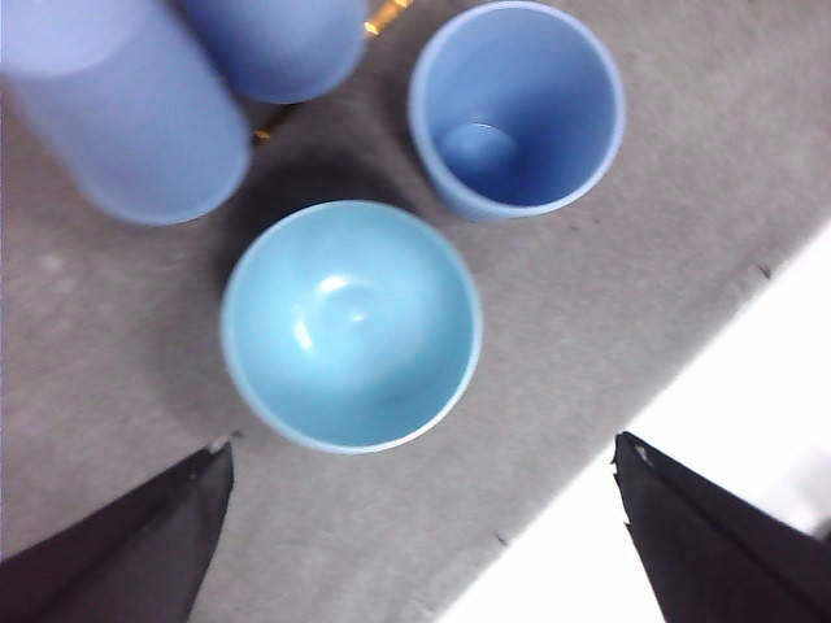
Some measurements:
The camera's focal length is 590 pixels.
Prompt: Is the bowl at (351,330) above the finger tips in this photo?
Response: yes

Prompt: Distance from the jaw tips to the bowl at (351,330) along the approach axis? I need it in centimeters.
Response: 19.7

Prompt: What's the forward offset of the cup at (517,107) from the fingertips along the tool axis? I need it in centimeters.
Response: 21.6

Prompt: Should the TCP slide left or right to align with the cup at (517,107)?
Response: right

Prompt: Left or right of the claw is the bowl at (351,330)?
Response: left

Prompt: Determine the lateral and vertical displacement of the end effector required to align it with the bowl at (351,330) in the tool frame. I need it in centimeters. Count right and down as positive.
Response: (-4.2, 5.3)

